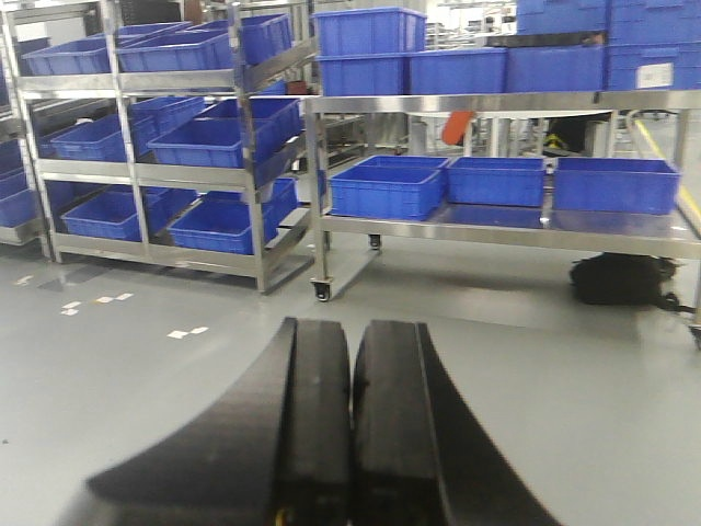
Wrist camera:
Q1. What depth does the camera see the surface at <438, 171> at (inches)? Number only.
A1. 89.2

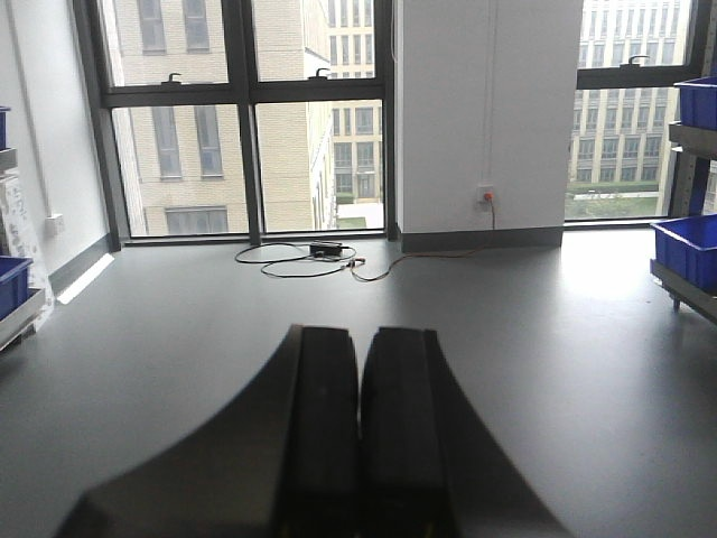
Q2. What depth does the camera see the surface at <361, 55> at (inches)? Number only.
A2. 116.9

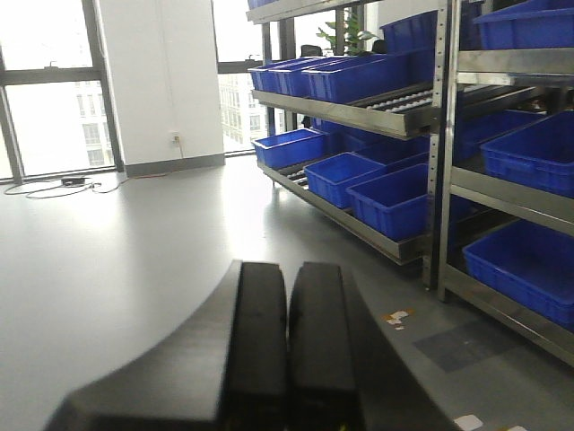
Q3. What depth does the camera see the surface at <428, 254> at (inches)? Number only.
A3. 70.2

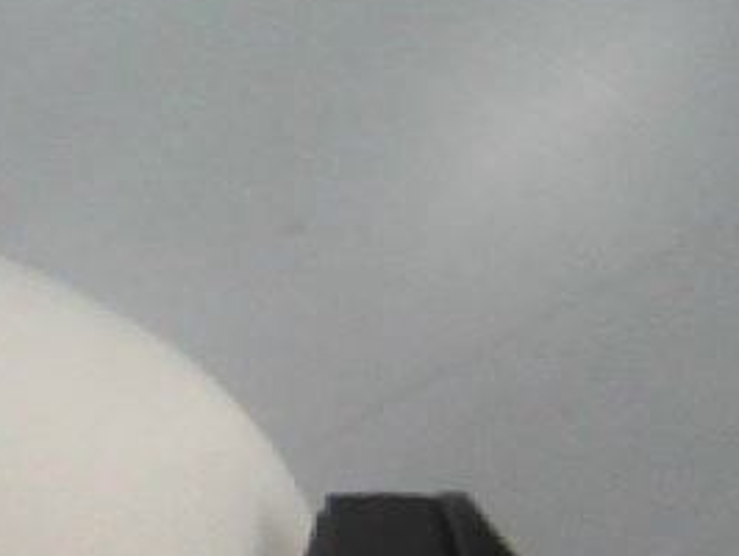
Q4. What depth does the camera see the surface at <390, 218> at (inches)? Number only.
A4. 54.6

